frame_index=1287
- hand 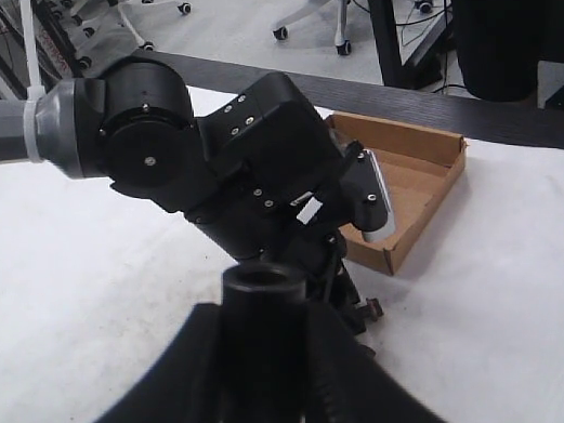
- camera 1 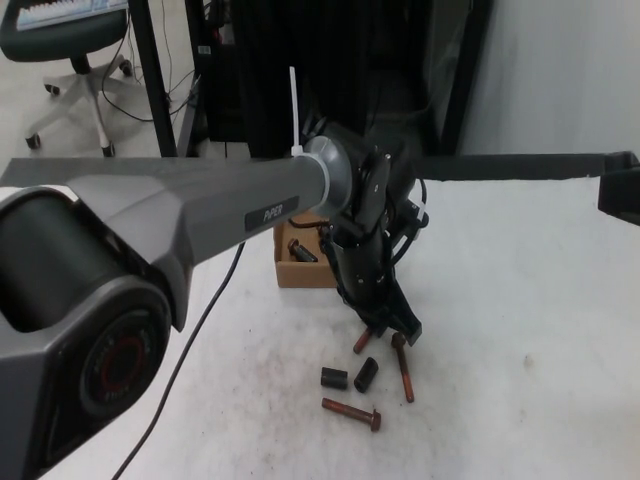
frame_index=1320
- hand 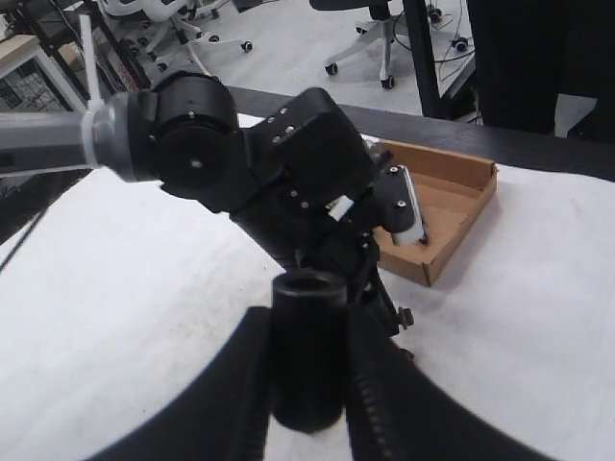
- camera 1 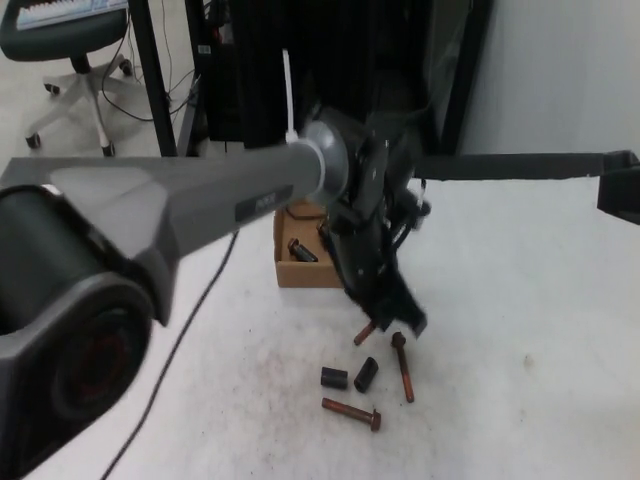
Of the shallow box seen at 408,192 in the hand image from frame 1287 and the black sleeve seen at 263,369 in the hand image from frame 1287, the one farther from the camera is the shallow box.
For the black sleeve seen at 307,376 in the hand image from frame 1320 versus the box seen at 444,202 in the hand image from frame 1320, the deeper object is the box.
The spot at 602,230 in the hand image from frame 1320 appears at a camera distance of 46.5 centimeters.
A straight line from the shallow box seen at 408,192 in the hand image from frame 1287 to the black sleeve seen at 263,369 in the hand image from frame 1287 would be 46.1 centimeters long.
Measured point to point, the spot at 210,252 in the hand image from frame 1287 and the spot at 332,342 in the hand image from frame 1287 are 48.2 centimeters apart.
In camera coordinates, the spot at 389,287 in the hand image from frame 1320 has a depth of 49.4 centimeters.
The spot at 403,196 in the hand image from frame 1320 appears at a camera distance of 32.3 centimeters.
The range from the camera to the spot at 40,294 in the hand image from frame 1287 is 60.2 centimeters.
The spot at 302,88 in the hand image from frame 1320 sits 225.1 centimeters from the camera.
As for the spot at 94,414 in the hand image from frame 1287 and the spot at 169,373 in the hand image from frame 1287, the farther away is the spot at 94,414 in the hand image from frame 1287.
